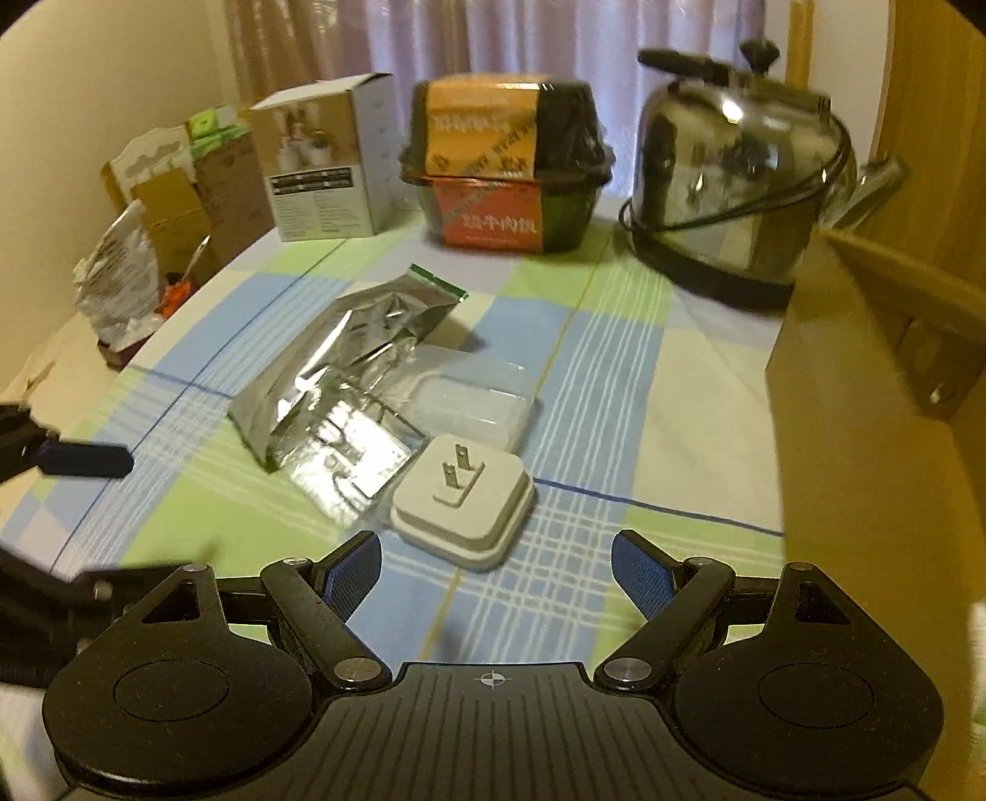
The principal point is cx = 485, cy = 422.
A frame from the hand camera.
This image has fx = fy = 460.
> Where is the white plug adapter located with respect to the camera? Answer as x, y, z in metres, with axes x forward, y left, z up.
(0.226, 0.014, -0.036)
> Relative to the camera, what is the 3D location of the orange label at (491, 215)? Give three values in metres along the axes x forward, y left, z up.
(0.403, 0.001, 0.201)
